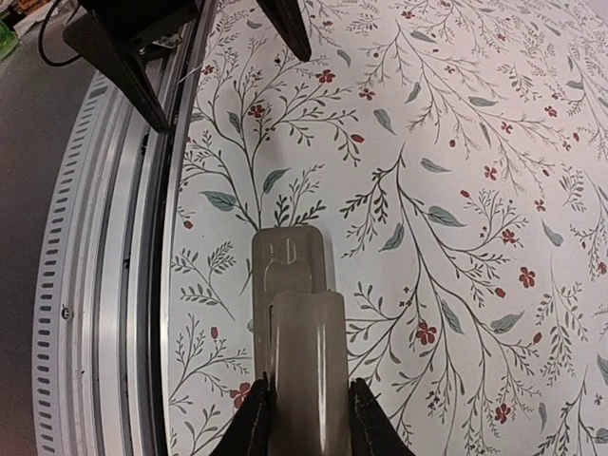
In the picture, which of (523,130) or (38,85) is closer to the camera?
(523,130)

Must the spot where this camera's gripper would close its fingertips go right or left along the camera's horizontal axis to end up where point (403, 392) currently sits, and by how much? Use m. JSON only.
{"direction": "right", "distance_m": 0.064}

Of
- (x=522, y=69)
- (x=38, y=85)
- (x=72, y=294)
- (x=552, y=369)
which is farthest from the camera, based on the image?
(x=38, y=85)

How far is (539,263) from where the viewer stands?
21.2cm

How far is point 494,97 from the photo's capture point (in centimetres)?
27.6

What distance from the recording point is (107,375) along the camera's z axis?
0.205 meters

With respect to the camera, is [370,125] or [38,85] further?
[38,85]

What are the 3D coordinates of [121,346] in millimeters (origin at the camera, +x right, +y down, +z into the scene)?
(-145, 95, 215)

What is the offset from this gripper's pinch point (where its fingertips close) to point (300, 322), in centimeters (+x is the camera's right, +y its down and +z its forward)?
(-0.3, -2.2, 0.6)

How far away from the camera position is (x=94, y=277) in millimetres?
235

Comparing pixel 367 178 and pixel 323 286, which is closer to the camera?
pixel 323 286

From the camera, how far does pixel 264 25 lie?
0.338 metres

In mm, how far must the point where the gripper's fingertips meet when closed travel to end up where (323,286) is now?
114

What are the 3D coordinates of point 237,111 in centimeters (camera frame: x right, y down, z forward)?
(-6.4, -10.7, 28.6)

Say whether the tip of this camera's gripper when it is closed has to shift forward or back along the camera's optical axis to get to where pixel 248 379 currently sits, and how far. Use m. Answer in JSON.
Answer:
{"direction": "forward", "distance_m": 0.108}

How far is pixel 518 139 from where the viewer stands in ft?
0.837

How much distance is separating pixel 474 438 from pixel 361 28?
0.409 meters

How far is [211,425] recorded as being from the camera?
19.0 cm

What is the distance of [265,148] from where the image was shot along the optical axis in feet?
0.877

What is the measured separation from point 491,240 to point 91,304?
32.8 centimetres

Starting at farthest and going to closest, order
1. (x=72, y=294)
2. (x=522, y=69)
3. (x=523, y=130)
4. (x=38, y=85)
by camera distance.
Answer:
(x=38, y=85), (x=522, y=69), (x=523, y=130), (x=72, y=294)

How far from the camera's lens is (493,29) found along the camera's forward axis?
0.321m

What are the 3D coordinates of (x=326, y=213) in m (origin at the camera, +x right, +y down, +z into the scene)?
(0.016, -0.009, 0.242)

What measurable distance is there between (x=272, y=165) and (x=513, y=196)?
0.676ft

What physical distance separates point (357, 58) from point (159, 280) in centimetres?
28.3

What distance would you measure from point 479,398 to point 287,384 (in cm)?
17.5

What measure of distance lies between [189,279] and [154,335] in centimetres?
5.4
